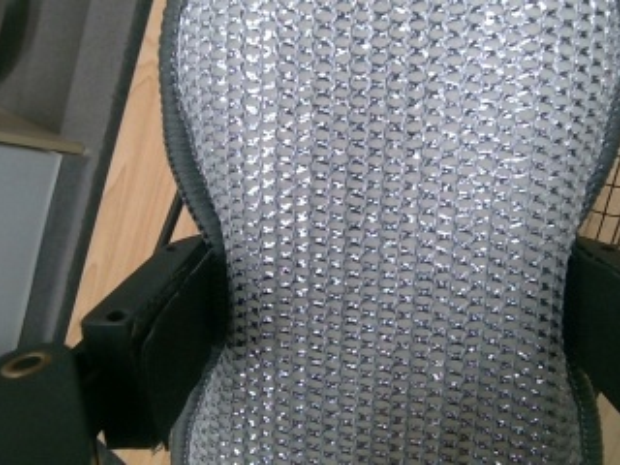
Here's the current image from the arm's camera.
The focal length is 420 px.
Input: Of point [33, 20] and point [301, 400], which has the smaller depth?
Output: Point [301, 400] is nearer the lens.
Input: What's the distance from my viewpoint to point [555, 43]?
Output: Around 6.9 cm.
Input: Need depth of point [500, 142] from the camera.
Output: Close to 7.2 cm.
